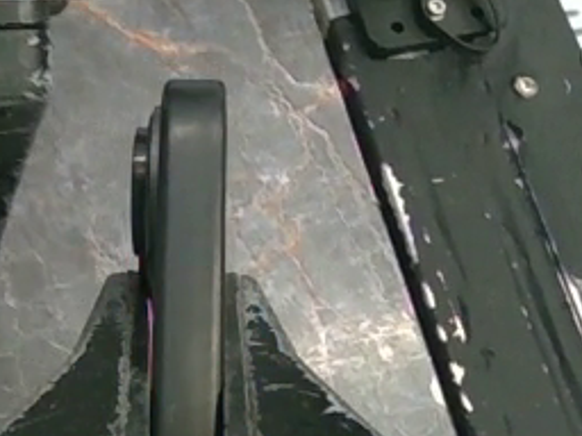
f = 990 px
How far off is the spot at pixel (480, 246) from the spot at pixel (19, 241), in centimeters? 19.7
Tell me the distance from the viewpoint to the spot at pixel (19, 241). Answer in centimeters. 40.5
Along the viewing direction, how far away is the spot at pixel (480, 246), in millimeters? 432
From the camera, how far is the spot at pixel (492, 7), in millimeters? 466
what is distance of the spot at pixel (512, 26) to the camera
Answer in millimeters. 474
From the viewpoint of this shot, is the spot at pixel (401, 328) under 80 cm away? Yes.
